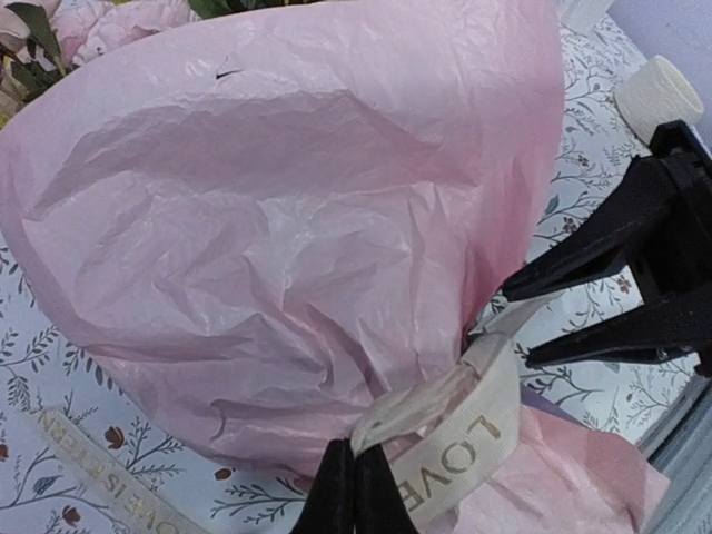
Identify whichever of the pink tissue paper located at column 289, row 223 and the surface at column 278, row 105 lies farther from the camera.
pink tissue paper located at column 289, row 223
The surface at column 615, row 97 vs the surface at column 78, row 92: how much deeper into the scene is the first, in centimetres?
27.6
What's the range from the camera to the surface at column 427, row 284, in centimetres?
15.2
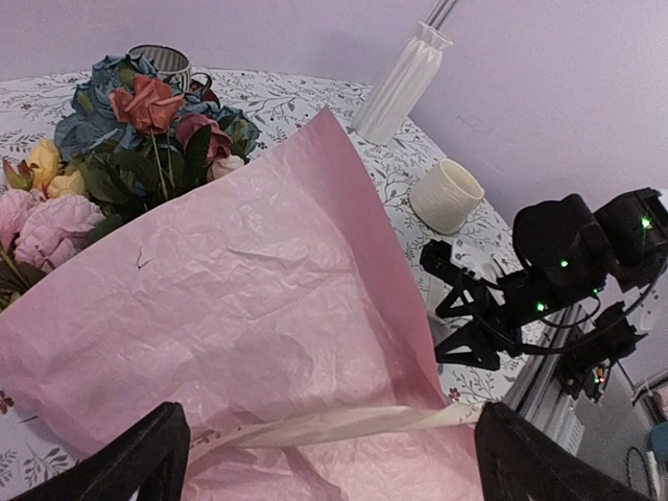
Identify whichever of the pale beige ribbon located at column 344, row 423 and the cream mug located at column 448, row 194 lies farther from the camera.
cream mug
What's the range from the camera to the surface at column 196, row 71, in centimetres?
54.4
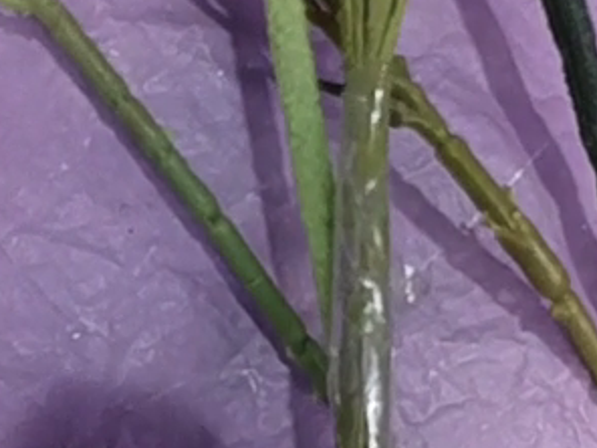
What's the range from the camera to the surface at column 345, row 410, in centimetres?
10.1
